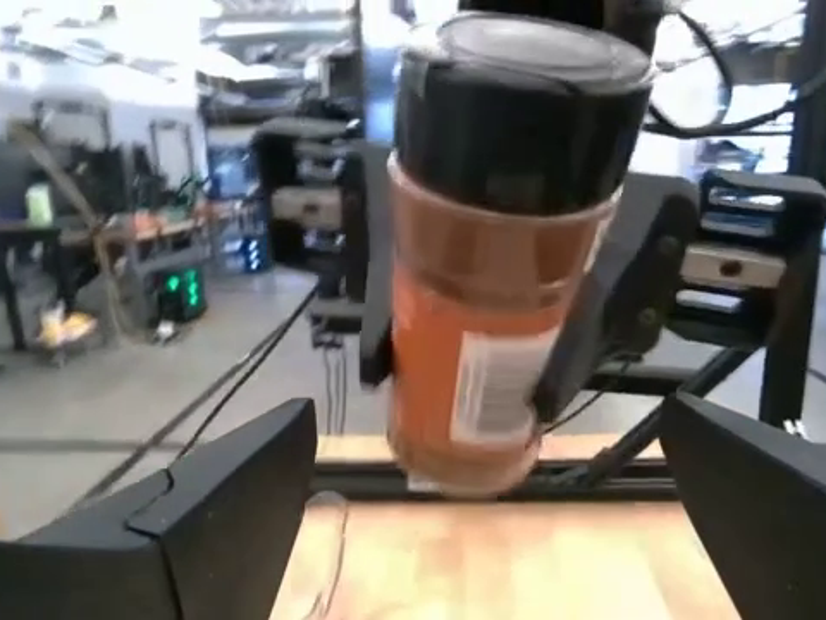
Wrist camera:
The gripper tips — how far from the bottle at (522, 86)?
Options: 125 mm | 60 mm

60 mm

